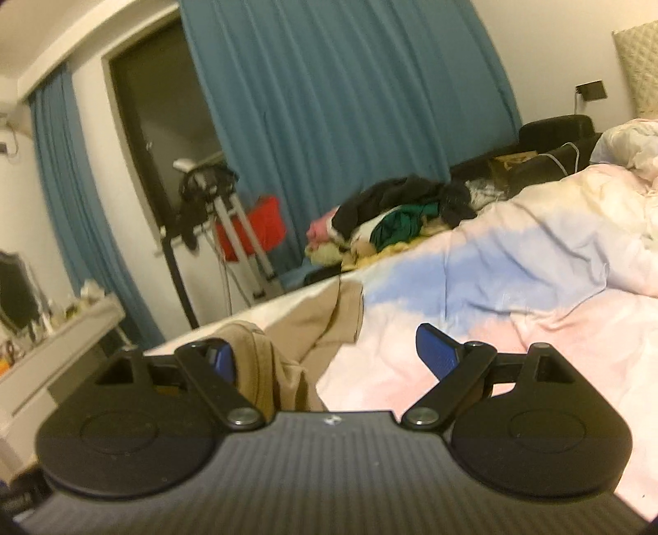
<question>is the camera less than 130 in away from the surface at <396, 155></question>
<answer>yes</answer>
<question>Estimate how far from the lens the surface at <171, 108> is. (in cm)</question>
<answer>In camera coordinates, the surface at <171, 108> has a depth of 154.9 cm.</answer>
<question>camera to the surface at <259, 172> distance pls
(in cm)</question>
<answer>The surface at <259, 172> is at a depth of 151.2 cm.</answer>
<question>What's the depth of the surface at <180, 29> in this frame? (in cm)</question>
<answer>The surface at <180, 29> lies at roughly 139.7 cm from the camera.</answer>
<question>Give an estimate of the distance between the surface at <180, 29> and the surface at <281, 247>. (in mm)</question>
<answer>The surface at <281, 247> lies at a distance from the surface at <180, 29> of about 1629 mm.</answer>
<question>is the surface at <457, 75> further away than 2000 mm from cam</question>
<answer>no</answer>
